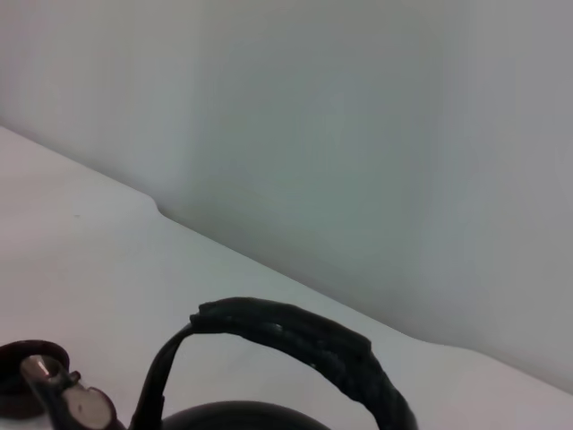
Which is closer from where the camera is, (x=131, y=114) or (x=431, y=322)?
(x=431, y=322)

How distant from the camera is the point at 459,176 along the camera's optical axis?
1.331ft

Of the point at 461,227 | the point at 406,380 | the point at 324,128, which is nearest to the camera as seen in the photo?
the point at 406,380

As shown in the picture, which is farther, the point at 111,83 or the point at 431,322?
the point at 111,83

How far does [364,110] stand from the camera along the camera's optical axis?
44.0cm

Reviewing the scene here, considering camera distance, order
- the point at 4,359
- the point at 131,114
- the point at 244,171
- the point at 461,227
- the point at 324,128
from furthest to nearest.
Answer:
the point at 131,114 → the point at 244,171 → the point at 324,128 → the point at 461,227 → the point at 4,359

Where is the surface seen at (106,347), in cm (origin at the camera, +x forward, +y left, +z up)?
(38.6, 13.2, -9.2)

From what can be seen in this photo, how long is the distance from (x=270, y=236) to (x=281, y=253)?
0.065ft

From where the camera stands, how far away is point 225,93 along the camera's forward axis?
52.9 cm

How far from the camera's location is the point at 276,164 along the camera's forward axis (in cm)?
51.2

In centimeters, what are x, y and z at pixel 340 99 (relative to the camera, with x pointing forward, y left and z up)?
(45.1, -4.0, 9.7)

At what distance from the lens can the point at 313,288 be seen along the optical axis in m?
0.519

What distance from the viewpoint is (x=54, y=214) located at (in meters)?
0.565

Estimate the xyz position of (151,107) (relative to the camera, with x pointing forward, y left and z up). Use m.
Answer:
(0.601, 0.155, 0.120)

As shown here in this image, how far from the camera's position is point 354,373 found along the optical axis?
0.166 m

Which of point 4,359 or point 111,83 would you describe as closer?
point 4,359

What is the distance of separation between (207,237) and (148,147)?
127mm

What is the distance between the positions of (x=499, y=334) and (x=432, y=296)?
0.056 metres

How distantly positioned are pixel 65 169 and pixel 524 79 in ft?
1.776

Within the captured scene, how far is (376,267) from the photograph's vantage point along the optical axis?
471 mm

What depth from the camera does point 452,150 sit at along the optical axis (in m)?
0.404

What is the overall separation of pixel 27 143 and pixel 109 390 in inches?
20.45

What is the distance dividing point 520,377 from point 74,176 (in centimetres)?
53.5
